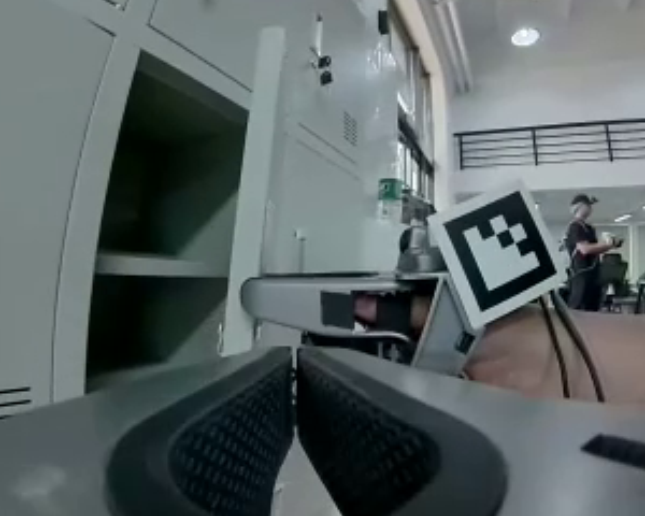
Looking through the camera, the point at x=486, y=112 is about 5.5 m away.
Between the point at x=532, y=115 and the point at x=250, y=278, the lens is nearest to the point at x=250, y=278.
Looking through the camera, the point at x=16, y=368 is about 0.2 m away.
